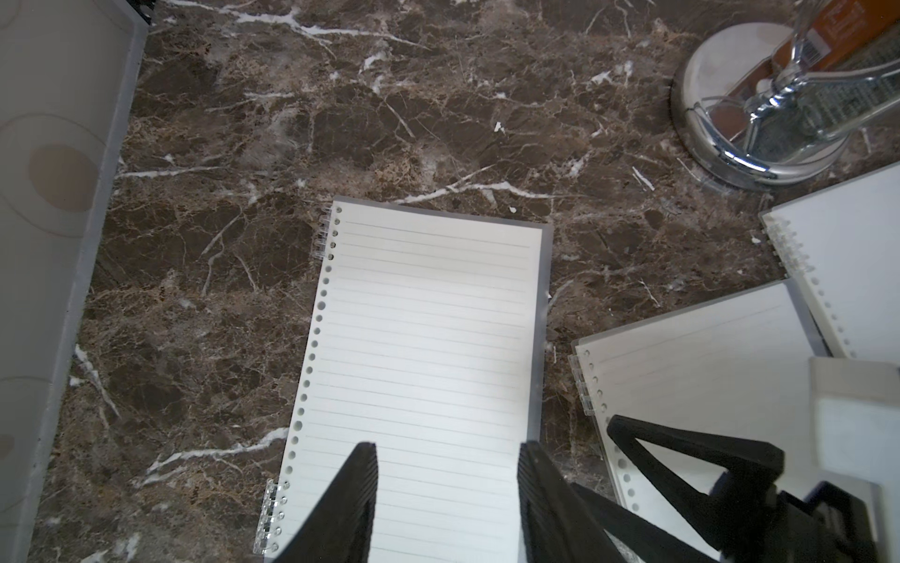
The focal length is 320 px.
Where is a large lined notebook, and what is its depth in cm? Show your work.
Position in the image: (423, 366)
Edge pixels: (302, 374), (539, 412)
Size in the image = √((539 - 302)² + (412 - 374)²) = 240 px
True size ≈ 18.8 cm
Depth = focal length × true size / size in the image = 320 × 18.8 / 240 = 25.1 cm
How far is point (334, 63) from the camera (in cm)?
30.3
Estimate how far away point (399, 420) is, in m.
0.242
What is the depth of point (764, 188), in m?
0.273
